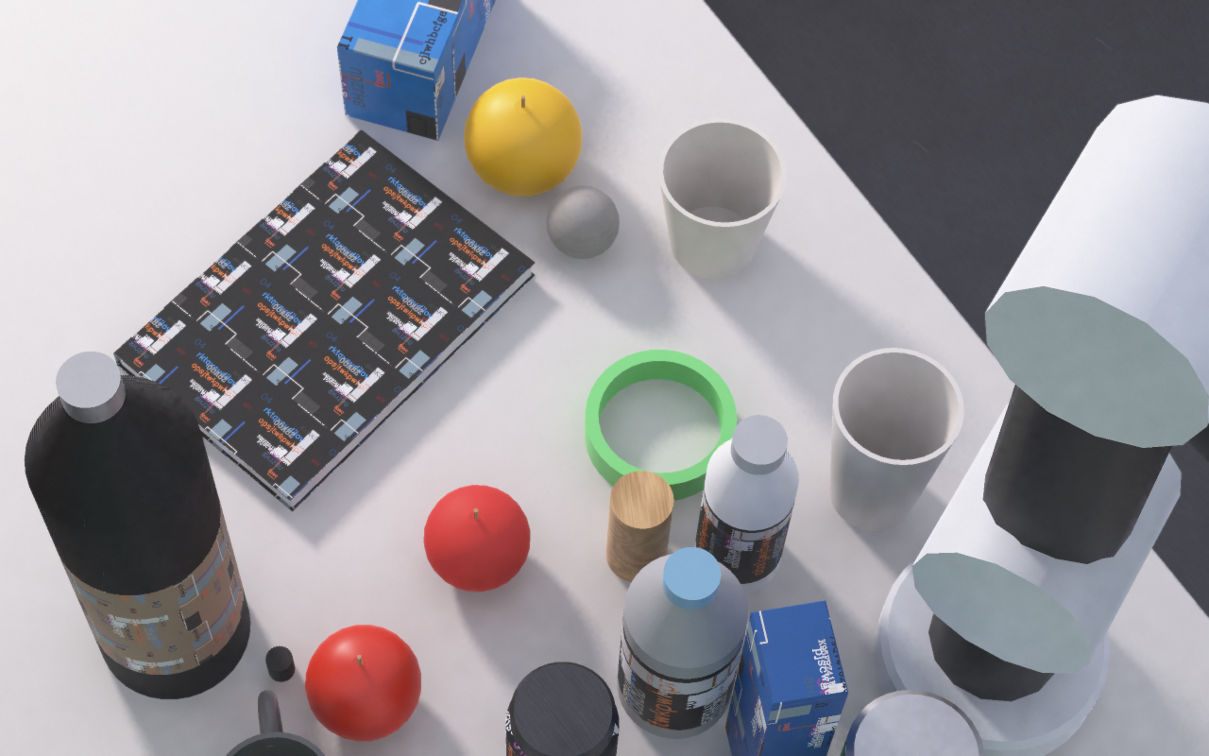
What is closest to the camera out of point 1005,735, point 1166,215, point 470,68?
point 1166,215

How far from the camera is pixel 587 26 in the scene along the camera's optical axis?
1589 millimetres

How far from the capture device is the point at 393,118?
1.534 m

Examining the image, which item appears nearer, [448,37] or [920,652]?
[920,652]

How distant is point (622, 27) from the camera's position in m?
1.589

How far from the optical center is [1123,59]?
94.58 inches

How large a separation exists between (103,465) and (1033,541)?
0.452 meters

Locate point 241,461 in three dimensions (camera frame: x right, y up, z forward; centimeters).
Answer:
(-21.9, -5.0, 142.4)

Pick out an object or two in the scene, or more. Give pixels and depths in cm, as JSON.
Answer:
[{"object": "bottle", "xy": [681, 644], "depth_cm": 124.8}]

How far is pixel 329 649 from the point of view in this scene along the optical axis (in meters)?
1.317

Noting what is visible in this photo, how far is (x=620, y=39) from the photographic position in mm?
1585

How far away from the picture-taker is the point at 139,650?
1.291 meters

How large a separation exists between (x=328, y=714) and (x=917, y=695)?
0.325 metres

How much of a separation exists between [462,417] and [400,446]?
43 millimetres

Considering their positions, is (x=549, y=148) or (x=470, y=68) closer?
(x=549, y=148)

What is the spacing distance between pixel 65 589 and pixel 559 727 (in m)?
0.342

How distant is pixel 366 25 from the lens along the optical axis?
148.9 cm

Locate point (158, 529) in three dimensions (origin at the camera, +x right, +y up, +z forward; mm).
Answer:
(-220, -75, 1165)
